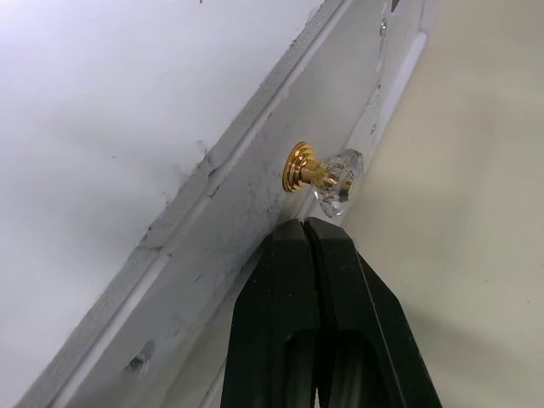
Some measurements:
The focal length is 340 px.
depth from camera for the spot at column 235, row 200
Measure in cm. Just the number. 6.9
I need to know: is the spot at column 53, row 115 over 4.5 cm from the camera? Yes.
how far away is the spot at column 467, row 326 from the camera in this shot
Measure in cm. Just the number. 13.6
Calculate the distance from the spot at column 235, row 100 to the spot at column 53, row 115. Measure in cm. Just the number. 4.4
how about the spot at column 60, row 181, is it farther than 4 cm from the camera Yes.
